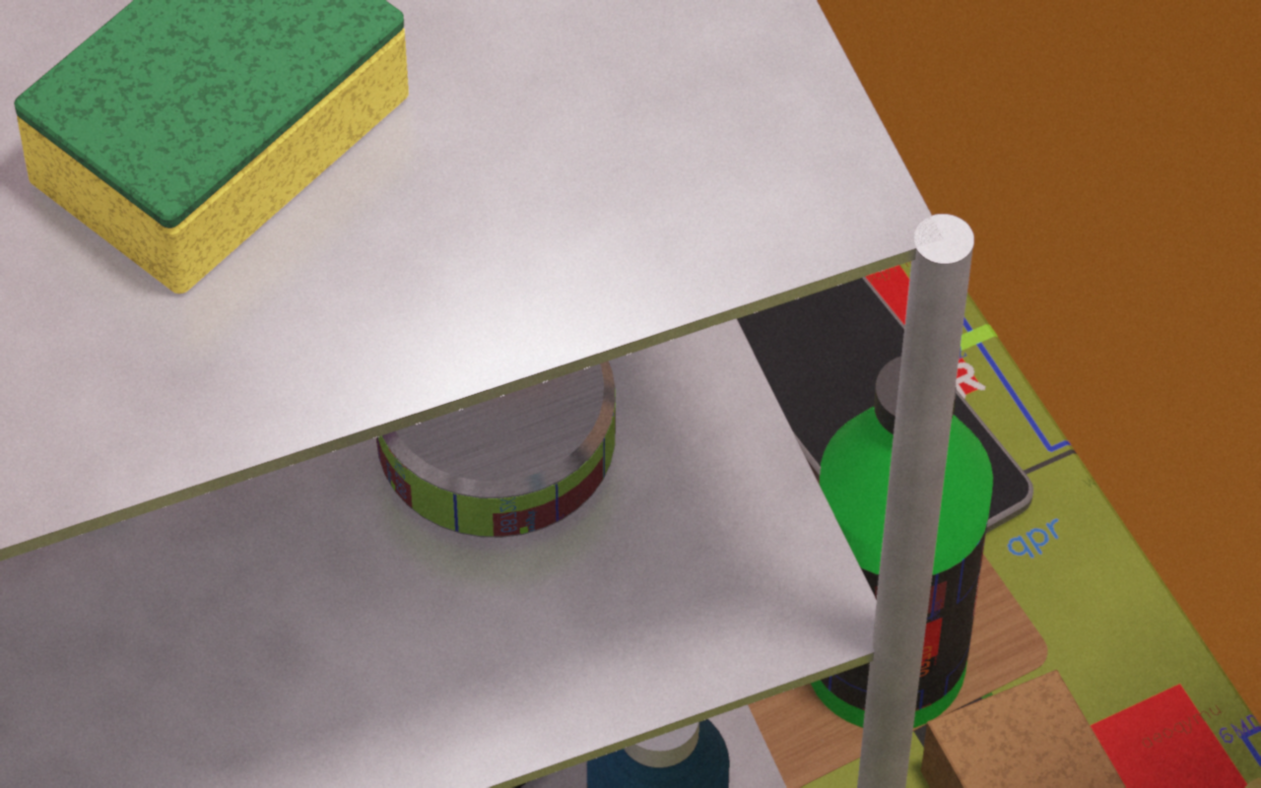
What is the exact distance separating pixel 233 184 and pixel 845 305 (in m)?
0.64

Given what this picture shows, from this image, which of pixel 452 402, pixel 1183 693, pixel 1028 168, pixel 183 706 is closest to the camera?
pixel 452 402

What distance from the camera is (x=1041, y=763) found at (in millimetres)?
1669

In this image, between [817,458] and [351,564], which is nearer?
[351,564]

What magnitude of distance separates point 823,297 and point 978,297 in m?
1.01

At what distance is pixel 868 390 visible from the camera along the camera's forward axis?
1.81 m

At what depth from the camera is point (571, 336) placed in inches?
48.75

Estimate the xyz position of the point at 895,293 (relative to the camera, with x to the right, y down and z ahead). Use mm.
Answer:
(116, -44, 1844)

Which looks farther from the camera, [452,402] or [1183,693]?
[1183,693]

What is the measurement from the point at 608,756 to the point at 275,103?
1.435 ft

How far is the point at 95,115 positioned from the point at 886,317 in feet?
2.15

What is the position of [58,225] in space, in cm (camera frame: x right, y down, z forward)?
(-17.0, -5.0, 125.9)

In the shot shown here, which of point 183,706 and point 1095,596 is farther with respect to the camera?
point 1095,596

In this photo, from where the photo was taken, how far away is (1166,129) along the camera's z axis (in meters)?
2.91

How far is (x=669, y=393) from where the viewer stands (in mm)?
1517

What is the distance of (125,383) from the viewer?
1.23 m

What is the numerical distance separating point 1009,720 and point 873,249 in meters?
0.47

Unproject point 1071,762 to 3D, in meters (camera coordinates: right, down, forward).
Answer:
(0.174, 0.146, 1.669)

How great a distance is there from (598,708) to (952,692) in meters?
0.31

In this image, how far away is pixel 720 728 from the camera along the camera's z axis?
1.72 m

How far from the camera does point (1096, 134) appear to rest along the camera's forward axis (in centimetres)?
290.3

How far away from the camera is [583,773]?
5.600 feet

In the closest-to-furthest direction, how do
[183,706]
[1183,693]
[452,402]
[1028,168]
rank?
[452,402], [183,706], [1183,693], [1028,168]
